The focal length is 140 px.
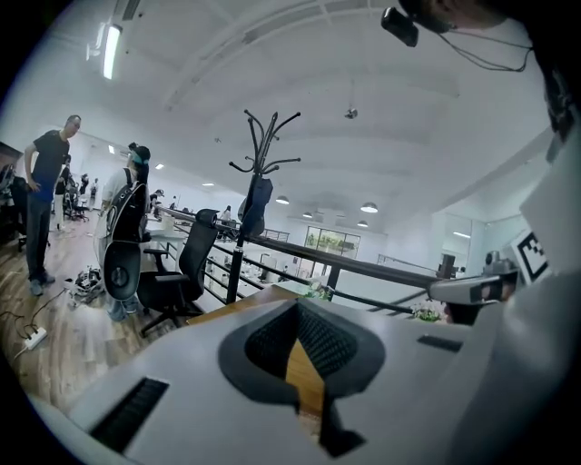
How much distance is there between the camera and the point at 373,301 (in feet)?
2.414

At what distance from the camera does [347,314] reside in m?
0.077

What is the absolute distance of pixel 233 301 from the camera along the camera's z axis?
2.011ft

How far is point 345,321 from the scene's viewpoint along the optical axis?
0.069 m

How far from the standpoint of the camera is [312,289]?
1.708 feet

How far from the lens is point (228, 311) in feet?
1.615

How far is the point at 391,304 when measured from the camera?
27.02 inches

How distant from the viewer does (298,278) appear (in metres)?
0.941
